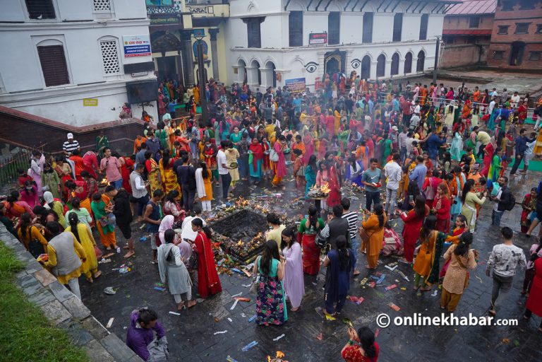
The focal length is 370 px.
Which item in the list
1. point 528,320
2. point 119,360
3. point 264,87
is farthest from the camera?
point 264,87

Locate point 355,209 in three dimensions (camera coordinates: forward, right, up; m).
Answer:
(10.08, 2.31, -0.78)

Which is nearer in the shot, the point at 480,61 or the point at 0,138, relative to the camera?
the point at 0,138

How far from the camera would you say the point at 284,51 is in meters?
23.5

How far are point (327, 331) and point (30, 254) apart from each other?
5.19 meters

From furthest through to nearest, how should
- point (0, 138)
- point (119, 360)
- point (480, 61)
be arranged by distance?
point (480, 61), point (0, 138), point (119, 360)

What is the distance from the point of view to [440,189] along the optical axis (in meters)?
7.38

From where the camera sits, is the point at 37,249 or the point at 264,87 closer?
the point at 37,249

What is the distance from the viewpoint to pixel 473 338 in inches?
223

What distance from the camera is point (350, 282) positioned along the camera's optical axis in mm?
7066

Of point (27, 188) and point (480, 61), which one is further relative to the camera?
point (480, 61)

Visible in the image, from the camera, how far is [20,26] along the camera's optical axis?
48.3 ft

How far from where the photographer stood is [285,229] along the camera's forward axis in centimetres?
580

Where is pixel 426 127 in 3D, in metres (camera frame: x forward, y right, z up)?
(14.96, 6.32, 2.16)

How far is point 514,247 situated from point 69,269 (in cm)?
726

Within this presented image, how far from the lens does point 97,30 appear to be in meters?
16.6

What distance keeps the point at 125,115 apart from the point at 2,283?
11624 mm

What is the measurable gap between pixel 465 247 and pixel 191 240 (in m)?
4.40

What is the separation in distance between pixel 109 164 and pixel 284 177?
5.62m

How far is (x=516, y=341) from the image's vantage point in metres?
5.57

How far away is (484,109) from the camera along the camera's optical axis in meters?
19.4

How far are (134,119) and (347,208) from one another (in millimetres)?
11998

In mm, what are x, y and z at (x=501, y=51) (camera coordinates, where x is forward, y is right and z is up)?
(36219, 22649, 12660)
